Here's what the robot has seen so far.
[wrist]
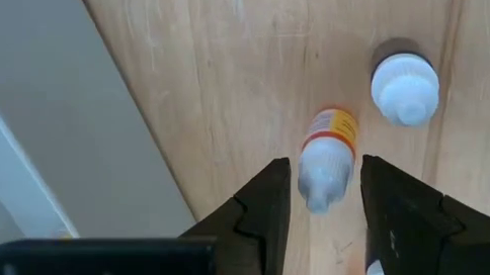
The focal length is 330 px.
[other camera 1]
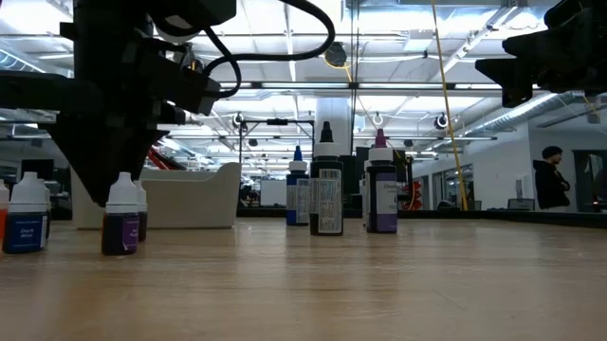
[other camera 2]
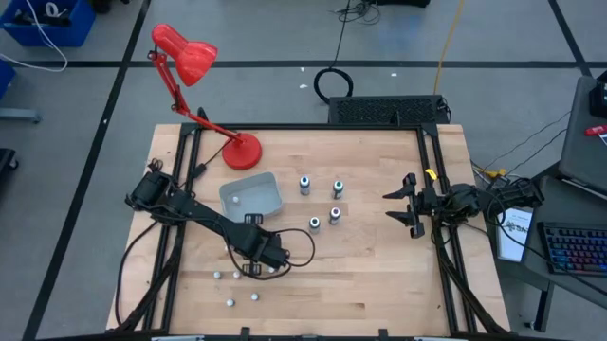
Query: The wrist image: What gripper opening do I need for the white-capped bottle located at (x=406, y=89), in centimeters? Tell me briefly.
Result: About 1.7 cm across.
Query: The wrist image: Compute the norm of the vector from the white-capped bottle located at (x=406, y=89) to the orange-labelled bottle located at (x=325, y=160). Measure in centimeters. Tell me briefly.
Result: Around 3.1 cm.
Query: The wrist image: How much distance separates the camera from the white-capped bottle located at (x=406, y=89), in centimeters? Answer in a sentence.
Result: It's roughly 8.0 cm from the lens.
